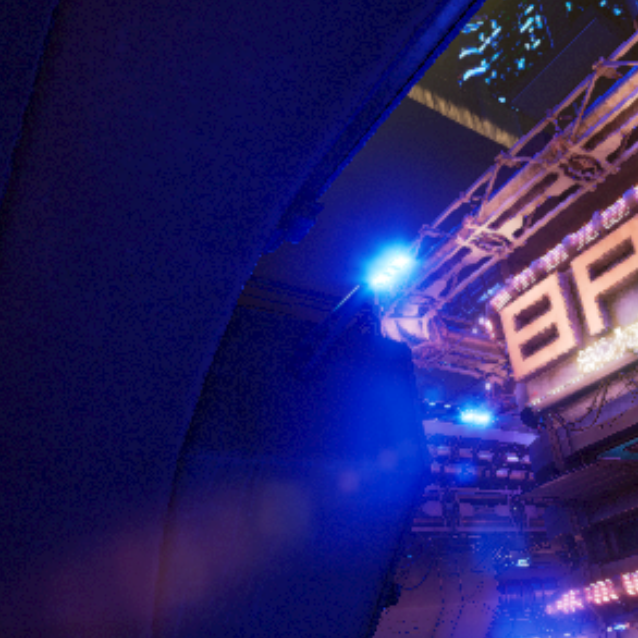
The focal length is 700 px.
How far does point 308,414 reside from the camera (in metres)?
12.0

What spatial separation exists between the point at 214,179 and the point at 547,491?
19714 millimetres

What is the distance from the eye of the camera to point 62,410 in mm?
8658

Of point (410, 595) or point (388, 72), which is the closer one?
point (388, 72)

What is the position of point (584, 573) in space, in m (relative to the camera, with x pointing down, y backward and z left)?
(9.86, -24.50, -10.26)

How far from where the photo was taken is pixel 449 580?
36.1m

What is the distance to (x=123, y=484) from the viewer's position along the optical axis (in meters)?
9.28

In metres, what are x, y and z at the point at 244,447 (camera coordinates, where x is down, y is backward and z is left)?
(2.08, -11.11, 1.09)

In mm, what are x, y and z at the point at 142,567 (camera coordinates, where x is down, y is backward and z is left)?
(3349, -9413, 2278)

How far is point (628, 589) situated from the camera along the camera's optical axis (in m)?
22.2

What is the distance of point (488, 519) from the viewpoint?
117 ft

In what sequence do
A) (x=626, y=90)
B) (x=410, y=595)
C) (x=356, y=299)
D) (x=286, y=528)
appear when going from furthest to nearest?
(x=410, y=595) > (x=626, y=90) > (x=286, y=528) > (x=356, y=299)

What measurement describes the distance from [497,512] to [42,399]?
31557 millimetres

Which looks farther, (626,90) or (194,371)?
(626,90)

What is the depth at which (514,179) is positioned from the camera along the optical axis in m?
27.1

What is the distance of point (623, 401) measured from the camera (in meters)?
25.0

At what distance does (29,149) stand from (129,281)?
166 cm

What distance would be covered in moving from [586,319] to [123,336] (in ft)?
68.6

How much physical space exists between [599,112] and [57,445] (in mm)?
21724

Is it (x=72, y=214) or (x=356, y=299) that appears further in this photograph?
(x=356, y=299)

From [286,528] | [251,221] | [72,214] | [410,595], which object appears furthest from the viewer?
[410,595]

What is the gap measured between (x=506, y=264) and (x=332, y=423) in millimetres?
24444

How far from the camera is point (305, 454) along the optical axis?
11.6m
